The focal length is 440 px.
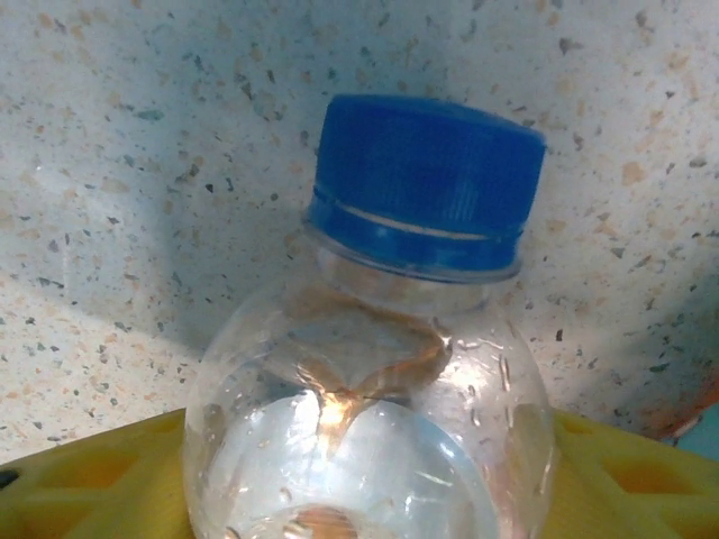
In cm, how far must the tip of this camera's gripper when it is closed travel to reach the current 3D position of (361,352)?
2.8

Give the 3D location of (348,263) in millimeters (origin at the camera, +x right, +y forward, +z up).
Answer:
(-2, 83, 1)

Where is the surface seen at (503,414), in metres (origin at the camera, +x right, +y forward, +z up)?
(0.026, 0.078, -0.026)

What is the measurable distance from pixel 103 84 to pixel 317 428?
72 mm

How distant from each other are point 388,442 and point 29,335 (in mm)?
92

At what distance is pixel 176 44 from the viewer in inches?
3.00

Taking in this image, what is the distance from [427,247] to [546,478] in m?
0.04

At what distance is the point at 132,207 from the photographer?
9.0cm

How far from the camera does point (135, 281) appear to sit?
9.7cm

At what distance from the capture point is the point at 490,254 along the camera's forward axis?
0.277ft

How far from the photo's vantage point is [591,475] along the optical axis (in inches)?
2.46

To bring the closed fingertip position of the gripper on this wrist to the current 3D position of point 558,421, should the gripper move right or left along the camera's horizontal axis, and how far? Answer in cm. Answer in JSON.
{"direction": "right", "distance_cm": 3.6}

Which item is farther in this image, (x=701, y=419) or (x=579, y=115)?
(x=701, y=419)

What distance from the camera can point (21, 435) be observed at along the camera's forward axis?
0.391 ft

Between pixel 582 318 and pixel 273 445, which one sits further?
pixel 582 318

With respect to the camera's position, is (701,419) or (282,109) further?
(701,419)

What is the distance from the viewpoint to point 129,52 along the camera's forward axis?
7.7 centimetres

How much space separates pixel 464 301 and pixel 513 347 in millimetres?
21

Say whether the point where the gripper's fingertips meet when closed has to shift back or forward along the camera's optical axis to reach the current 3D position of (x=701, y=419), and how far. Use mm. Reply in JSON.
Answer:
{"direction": "forward", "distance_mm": 21}

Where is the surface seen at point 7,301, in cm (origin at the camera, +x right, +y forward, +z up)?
(-8.1, 10.0, -0.8)

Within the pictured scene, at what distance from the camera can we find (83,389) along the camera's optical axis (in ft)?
0.37

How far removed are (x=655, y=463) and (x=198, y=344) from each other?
3.68 inches

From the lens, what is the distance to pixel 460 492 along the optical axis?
67 mm

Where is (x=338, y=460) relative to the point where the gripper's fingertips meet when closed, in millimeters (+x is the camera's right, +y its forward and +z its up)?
(-4, -28, 6)

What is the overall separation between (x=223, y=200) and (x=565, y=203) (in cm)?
7.0
